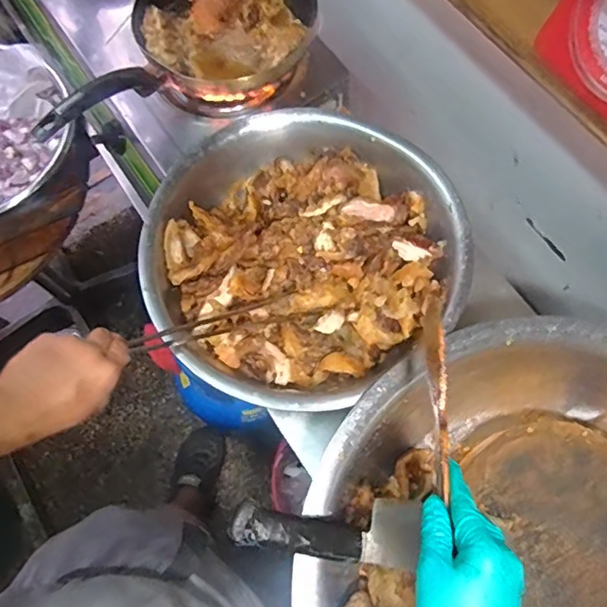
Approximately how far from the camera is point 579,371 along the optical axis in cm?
68.4

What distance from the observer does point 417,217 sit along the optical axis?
29.30 inches

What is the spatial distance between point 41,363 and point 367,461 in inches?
15.29

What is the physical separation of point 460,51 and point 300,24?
0.364 metres

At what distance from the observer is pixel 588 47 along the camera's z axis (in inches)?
14.43

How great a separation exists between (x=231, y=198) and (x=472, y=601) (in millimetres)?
610

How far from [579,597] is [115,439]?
1.299 metres

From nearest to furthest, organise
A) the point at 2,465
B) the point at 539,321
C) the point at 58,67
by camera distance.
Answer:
the point at 539,321
the point at 58,67
the point at 2,465

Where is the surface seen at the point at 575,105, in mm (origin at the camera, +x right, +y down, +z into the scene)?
(196, -143, 387)

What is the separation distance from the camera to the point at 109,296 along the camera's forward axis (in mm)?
1726

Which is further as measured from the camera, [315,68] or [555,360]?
[315,68]

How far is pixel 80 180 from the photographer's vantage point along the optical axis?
40.77 inches

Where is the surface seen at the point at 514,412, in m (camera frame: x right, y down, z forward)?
(0.299, 0.154, 0.758)

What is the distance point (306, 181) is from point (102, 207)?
1.359 m

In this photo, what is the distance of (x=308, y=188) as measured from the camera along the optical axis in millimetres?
777

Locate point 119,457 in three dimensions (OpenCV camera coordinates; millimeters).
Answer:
(-533, 446, 1554)

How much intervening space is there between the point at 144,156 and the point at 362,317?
466mm

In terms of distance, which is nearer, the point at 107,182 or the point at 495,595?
the point at 495,595

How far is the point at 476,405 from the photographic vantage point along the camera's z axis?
73.3 centimetres

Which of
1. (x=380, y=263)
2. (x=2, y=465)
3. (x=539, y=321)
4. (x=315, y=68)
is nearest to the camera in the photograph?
(x=539, y=321)

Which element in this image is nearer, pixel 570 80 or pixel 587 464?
pixel 570 80

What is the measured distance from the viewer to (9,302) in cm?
166.9

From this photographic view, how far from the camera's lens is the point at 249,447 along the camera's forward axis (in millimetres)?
1515
